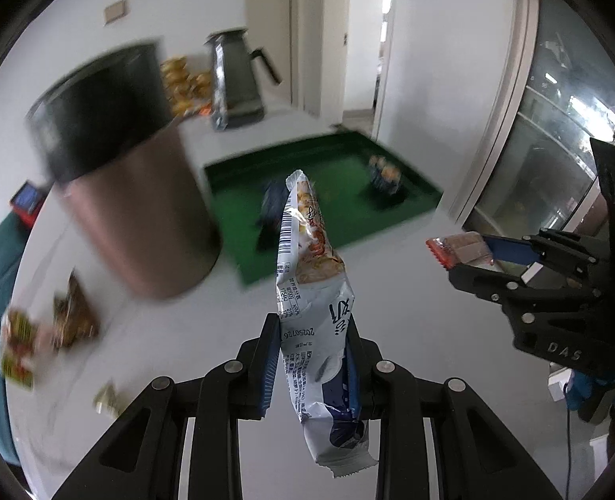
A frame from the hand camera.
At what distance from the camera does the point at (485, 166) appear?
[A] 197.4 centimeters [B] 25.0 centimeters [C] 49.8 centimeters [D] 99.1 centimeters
D
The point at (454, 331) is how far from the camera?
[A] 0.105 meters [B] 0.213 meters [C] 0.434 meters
B
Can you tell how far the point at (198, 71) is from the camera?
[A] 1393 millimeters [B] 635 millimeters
B
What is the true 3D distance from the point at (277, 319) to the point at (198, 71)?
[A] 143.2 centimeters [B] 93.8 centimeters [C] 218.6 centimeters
B
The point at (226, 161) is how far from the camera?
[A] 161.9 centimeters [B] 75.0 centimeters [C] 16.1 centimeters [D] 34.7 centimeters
D
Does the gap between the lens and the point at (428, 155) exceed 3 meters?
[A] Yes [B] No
B
